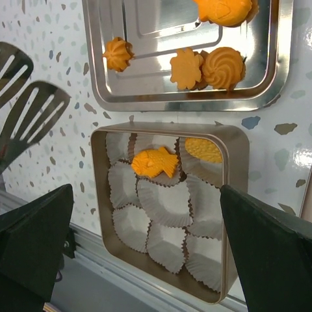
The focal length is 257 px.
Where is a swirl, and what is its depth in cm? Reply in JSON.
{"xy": [225, 67], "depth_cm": 24.3}
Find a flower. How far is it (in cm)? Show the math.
Position in the image: (187, 68)
Endpoints: (186, 48), (187, 89)
Apparent span = sqrt((187 - 186)**2 + (89 - 48)**2) = 41 px
True span ~ 4.1 cm
Depth = focal length * true span / apparent span = 257 * 4.1 / 41 = 25.7 cm
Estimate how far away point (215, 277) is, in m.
0.300
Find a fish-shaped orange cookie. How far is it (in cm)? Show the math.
Position in the image: (156, 163)
Endpoints: (154, 149), (154, 176)
Apparent span = 176 - 149 = 27 px
True span ~ 3.5 cm
Depth = focal length * true span / apparent span = 257 * 3.5 / 27 = 33.3 cm
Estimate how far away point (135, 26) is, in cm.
31.3
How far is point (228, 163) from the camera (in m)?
0.224
